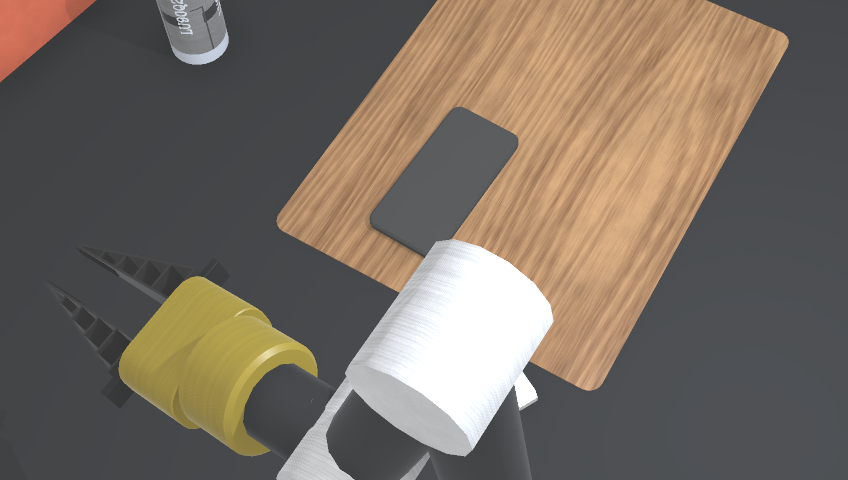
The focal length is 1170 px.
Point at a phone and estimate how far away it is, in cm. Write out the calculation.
Pixel: (444, 181)
Endpoints: (413, 158), (475, 205)
Apparent size = sqrt((475 - 413)**2 + (205 - 158)**2) = 78 px
Physical size ~ 7.0 cm
Depth = focal length * physical size / apparent size = 1170 * 7.0 / 78 = 105.0 cm
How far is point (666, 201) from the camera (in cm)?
99.6
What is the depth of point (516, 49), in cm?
107.5
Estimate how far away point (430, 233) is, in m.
0.97
